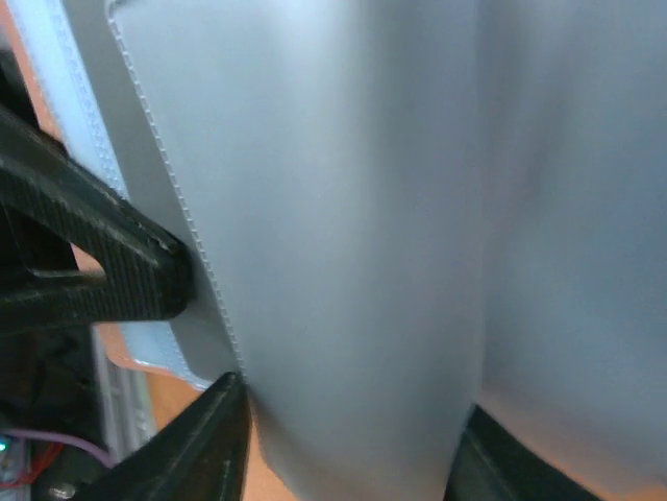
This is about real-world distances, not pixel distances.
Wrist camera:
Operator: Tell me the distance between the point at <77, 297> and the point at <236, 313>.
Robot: about 3.9 centimeters
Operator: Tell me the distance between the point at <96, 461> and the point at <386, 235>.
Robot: about 44.7 centimeters
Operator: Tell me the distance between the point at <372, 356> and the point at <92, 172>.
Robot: about 6.3 centimeters
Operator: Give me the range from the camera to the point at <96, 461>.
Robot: about 38.3 centimeters
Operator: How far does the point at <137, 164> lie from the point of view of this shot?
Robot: about 7.1 centimeters
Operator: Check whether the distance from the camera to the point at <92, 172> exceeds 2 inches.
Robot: yes
